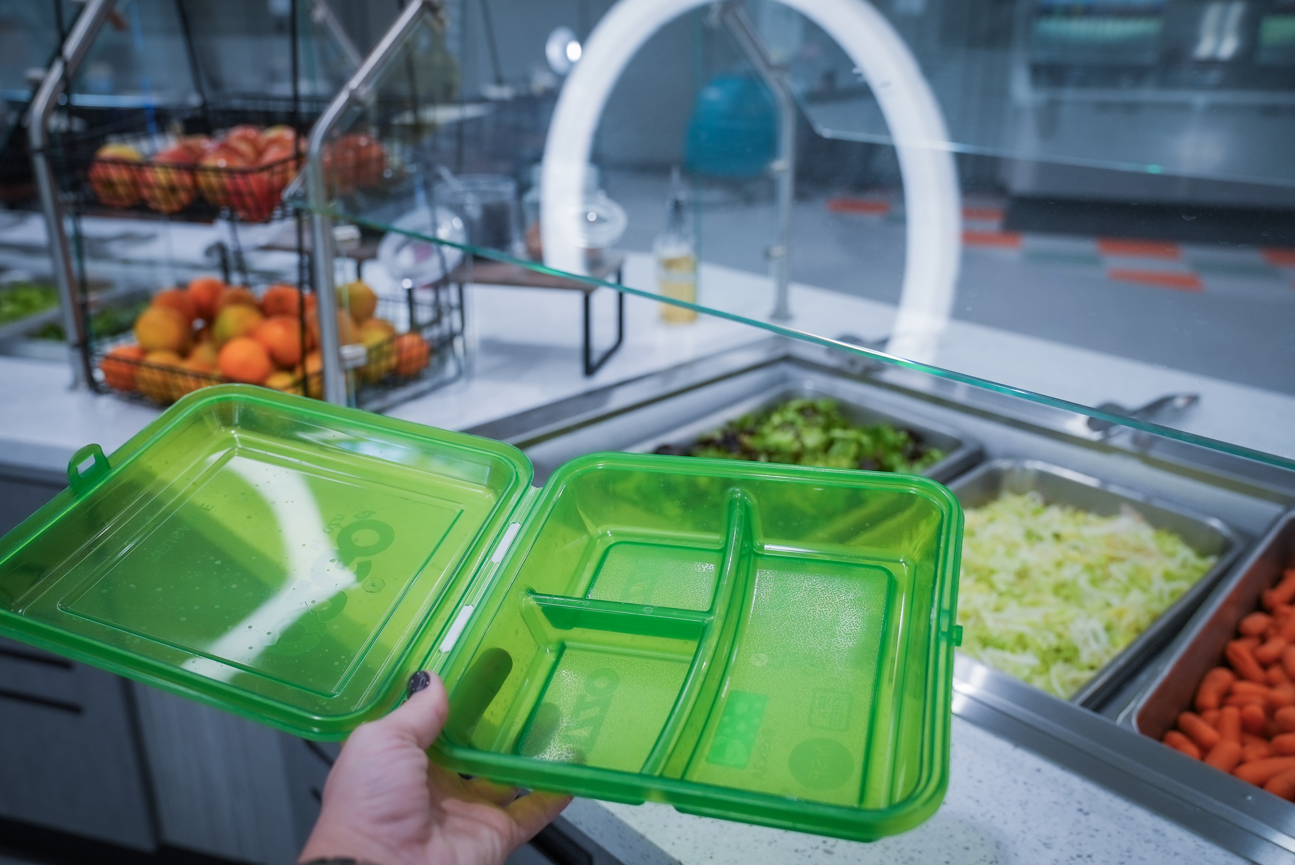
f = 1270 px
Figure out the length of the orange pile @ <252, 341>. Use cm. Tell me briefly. The maximum extent of the orange pile @ <252, 341> is roughly 34 cm.
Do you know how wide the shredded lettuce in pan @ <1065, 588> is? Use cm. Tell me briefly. The real-world width of the shredded lettuce in pan @ <1065, 588> is close to 24 cm.
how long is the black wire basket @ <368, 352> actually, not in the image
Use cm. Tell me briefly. The true length of the black wire basket @ <368, 352>, not its pixel size, is 40 cm.
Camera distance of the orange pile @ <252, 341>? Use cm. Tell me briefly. The camera is separated from the orange pile @ <252, 341> by 130 cm.
